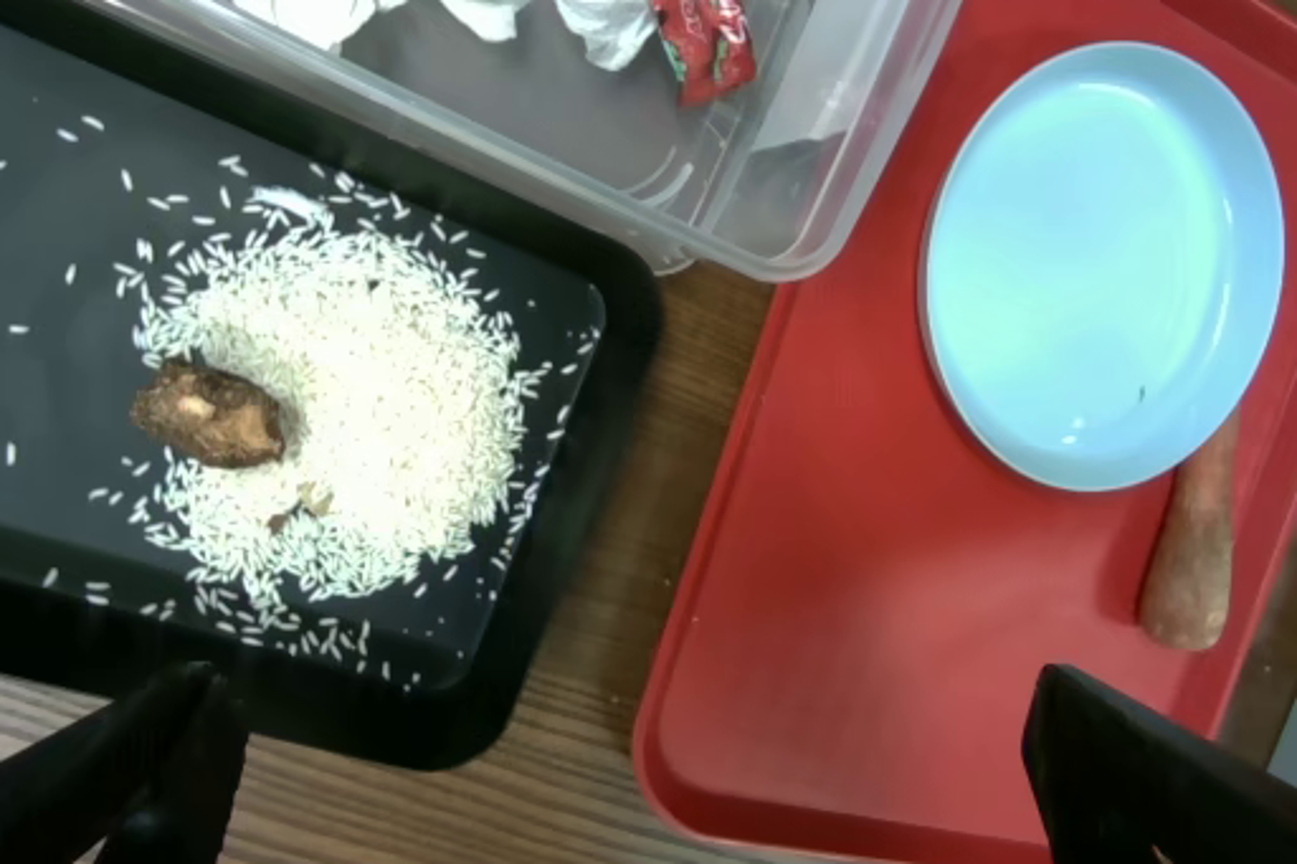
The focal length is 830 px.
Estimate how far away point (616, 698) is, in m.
0.331
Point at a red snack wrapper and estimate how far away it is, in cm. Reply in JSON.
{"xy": [687, 8], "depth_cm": 25.9}
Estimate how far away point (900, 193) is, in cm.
33.1
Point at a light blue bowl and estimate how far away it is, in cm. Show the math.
Position in the image: (1108, 234)
Edges: (1033, 477), (1174, 54)
Apparent span = √((1174 - 1033)² + (477 - 54)²) = 446 px
Physical span ≈ 18.7 cm
Depth = focal length × physical span / apparent span = 830 × 18.7 / 446 = 34.8 cm
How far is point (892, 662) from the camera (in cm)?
36.2
